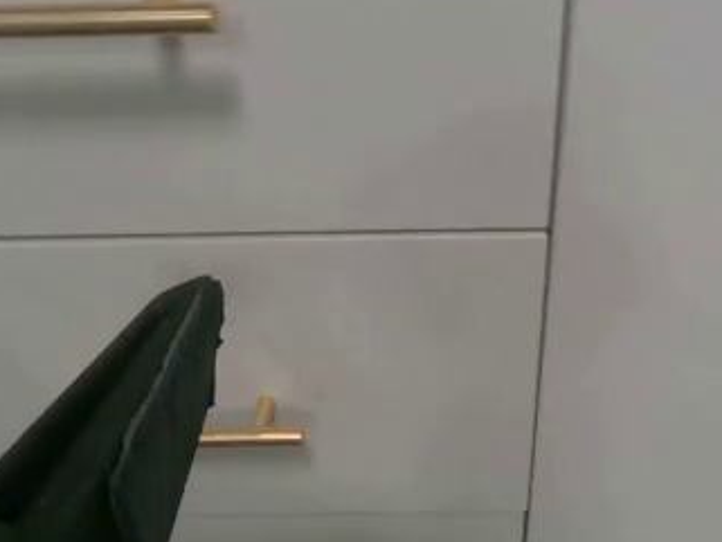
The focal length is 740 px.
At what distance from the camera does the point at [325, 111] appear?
31.2cm
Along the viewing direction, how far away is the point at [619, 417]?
41.9cm
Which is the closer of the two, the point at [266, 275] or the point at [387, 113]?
the point at [387, 113]
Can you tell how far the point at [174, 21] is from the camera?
26.9cm
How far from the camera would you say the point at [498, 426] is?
42.6cm
